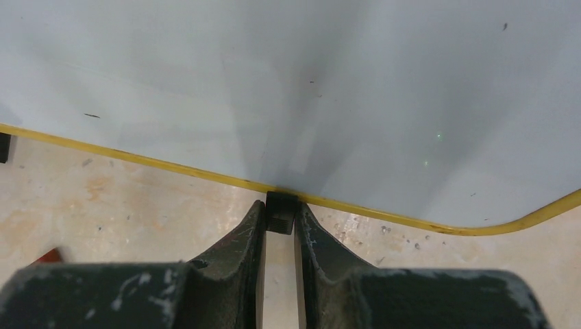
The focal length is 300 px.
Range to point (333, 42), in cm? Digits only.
7
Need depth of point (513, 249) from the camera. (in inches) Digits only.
7
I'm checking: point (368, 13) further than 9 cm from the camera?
nope
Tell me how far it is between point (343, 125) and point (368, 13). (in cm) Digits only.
3
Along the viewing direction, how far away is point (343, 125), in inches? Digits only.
4
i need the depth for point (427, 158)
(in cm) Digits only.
10
